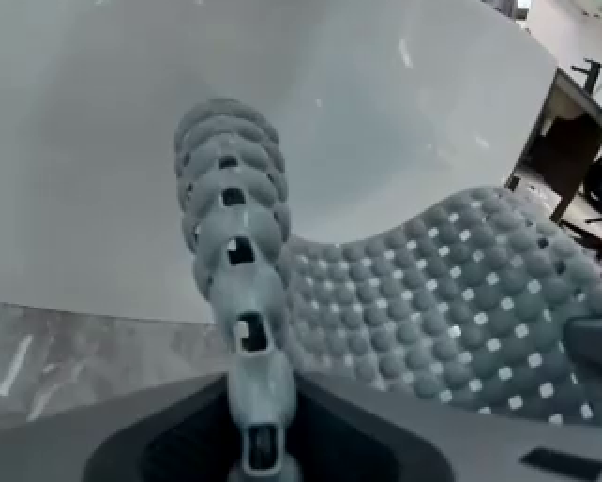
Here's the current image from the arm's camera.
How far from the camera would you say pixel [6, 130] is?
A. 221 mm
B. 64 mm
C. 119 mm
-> A
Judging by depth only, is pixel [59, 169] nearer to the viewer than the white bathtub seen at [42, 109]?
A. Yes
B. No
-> B
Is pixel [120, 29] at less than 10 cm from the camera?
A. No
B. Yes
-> A
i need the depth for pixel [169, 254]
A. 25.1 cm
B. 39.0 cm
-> B
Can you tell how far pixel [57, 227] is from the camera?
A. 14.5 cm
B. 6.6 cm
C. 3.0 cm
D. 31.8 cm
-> D
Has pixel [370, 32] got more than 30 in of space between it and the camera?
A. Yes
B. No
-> B
